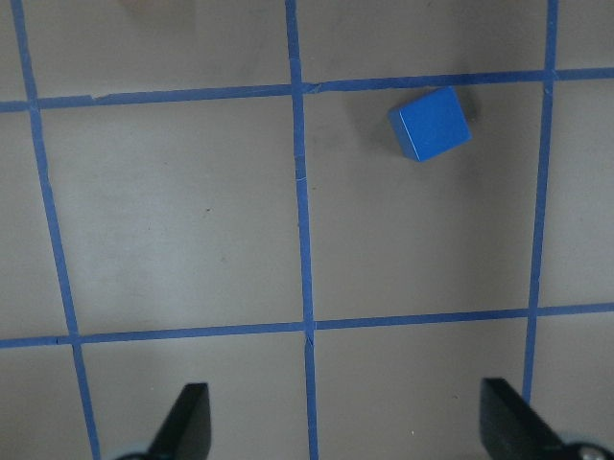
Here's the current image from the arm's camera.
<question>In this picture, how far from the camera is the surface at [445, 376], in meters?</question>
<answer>0.49 meters</answer>
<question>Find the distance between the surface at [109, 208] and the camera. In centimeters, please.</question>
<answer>43 centimeters</answer>
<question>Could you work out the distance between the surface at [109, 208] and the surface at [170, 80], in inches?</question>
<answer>5 inches</answer>
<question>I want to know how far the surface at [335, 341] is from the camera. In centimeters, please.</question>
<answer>47 centimeters</answer>
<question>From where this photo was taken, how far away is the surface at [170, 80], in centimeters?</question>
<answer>41 centimeters</answer>
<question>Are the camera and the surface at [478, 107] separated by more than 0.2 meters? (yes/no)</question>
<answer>Yes</answer>
